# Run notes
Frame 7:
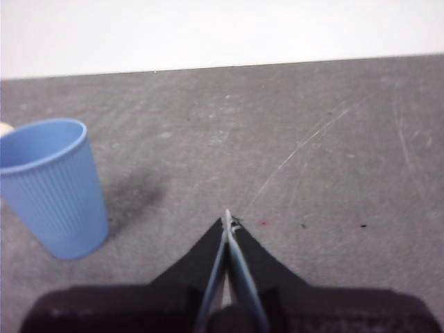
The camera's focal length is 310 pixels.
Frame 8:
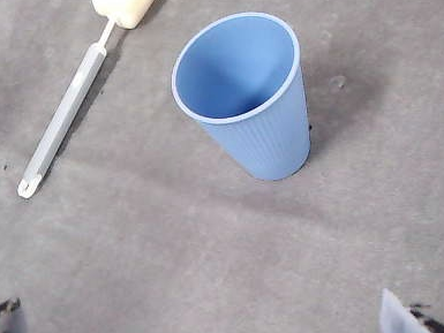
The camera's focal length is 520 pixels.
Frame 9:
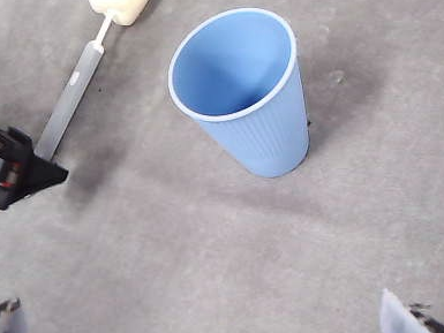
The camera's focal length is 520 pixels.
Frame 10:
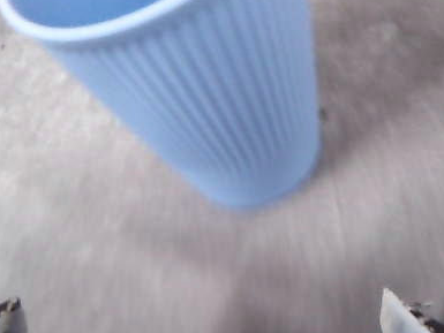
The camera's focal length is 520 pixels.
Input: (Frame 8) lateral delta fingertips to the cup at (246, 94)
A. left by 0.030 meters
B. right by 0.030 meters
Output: B. right by 0.030 meters
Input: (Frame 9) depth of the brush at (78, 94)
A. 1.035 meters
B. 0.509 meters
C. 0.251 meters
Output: B. 0.509 meters
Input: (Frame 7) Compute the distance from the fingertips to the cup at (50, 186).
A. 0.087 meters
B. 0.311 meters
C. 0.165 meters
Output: C. 0.165 meters
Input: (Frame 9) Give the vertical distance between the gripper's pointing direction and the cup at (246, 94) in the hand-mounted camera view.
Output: up by 0.012 meters
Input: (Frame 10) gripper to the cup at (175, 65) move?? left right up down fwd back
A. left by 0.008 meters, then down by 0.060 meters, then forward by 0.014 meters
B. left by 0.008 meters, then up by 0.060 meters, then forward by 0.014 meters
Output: B. left by 0.008 meters, then up by 0.060 meters, then forward by 0.014 meters
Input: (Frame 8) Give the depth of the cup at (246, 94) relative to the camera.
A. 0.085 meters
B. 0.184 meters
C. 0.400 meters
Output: C. 0.400 meters
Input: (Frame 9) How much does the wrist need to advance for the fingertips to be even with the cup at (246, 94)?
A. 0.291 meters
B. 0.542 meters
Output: A. 0.291 meters
